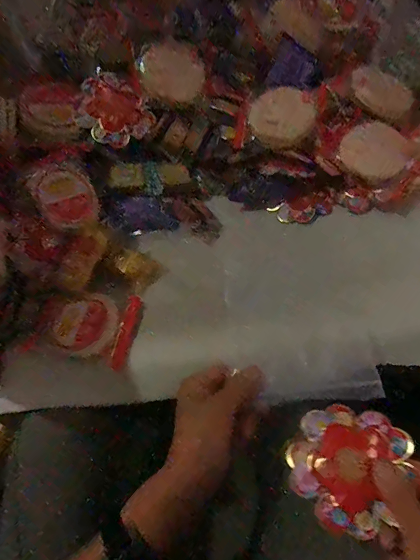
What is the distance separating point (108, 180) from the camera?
1.588 ft

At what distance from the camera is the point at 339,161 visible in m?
0.48

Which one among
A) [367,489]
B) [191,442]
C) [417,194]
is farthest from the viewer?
[417,194]

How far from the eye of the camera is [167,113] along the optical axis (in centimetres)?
49.9

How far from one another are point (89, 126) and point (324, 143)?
0.29 m

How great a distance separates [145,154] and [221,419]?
334mm

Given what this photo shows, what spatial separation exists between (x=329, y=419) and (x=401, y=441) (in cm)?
5.8

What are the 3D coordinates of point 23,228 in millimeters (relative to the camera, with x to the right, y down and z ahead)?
(-202, -56, 419)

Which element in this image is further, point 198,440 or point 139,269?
point 139,269

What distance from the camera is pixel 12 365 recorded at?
0.41 metres

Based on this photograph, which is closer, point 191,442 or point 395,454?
point 395,454

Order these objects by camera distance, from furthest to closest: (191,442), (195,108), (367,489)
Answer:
(195,108) → (191,442) → (367,489)

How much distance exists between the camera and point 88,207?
1.526 feet

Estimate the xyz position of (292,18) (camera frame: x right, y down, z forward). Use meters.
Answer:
(0.107, -0.340, 0.519)

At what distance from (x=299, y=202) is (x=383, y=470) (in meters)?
0.31

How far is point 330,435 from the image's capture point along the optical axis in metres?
0.31

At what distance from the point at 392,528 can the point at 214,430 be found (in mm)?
156

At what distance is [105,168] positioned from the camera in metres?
0.49

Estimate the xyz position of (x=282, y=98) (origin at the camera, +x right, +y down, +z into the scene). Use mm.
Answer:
(92, -230, 500)

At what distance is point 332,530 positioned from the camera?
28.4cm

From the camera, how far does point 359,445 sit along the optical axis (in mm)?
307

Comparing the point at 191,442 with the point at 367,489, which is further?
the point at 191,442
